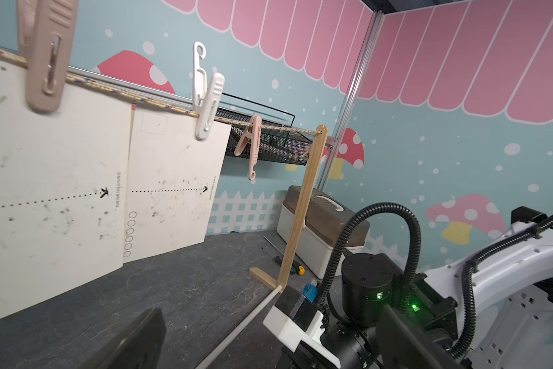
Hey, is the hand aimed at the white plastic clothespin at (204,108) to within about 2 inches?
No
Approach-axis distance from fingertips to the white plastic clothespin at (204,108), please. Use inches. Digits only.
7
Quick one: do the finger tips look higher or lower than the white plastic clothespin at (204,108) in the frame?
Lower
